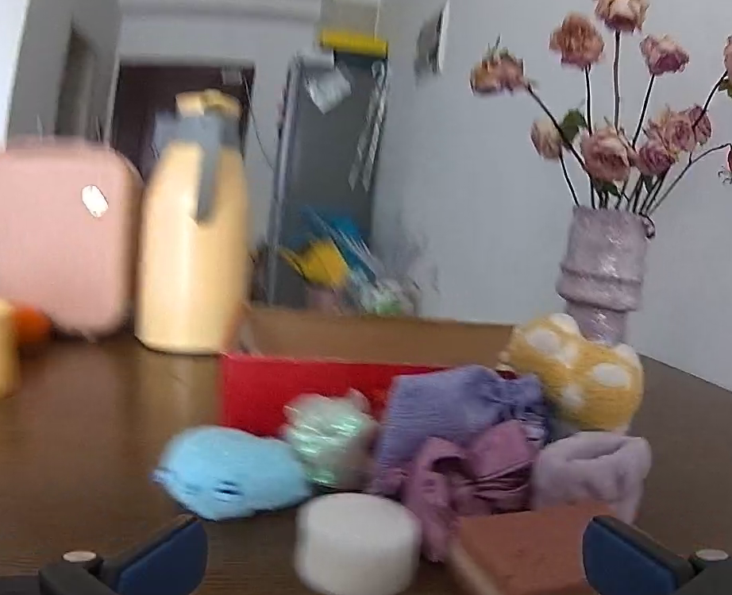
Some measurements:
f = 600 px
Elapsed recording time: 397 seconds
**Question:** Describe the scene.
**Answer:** A dark wooden table holds a group of small soft items in front of an open red box, including a light blue plush, purple fabric pieces and a white round puck. Behind them are a pale yellow jug, a pink case and a vase of dried pink roses. Two blue-padded gripper fingers show at the bottom corners.

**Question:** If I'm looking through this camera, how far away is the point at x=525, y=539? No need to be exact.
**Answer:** About 27 centimeters from the camera.

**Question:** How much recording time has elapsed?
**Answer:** The elapsed recording time is 397 seconds.

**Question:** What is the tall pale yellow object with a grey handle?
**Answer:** A thermos jug

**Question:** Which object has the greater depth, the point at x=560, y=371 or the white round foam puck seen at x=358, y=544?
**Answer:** Probably the point at x=560, y=371.

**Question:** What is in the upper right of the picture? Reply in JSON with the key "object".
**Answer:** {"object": "dried pink roses in a vase"}

